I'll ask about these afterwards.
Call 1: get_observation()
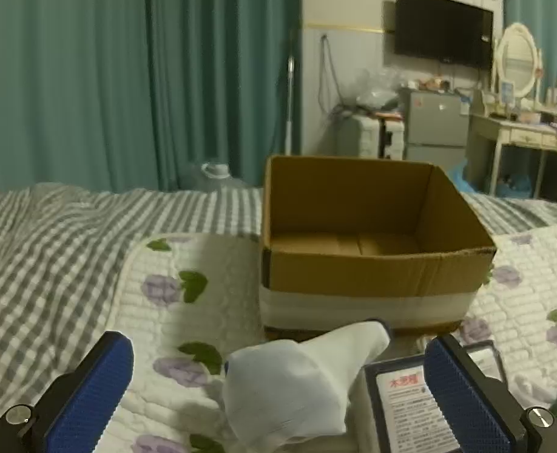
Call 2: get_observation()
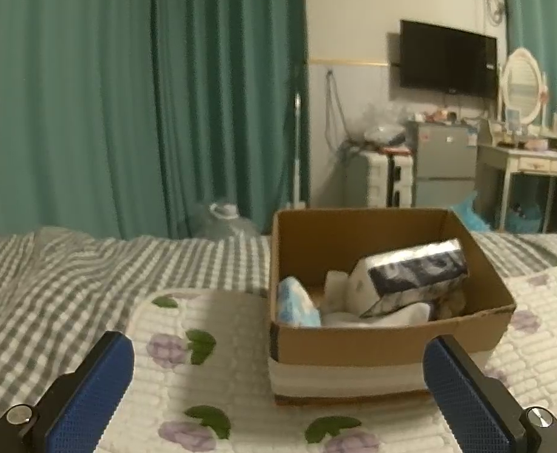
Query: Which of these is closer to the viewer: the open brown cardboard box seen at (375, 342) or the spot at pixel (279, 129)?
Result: the open brown cardboard box seen at (375, 342)
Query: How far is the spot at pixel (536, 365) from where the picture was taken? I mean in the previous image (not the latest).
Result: 29.6 centimetres
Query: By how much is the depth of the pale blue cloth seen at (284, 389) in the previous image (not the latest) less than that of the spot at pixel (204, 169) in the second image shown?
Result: 201.8 centimetres
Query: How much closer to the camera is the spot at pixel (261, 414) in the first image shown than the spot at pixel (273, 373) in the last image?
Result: 8.0 centimetres
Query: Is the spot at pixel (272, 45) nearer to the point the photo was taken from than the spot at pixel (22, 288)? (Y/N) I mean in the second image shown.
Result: N
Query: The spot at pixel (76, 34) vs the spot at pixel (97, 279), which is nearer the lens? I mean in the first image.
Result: the spot at pixel (97, 279)
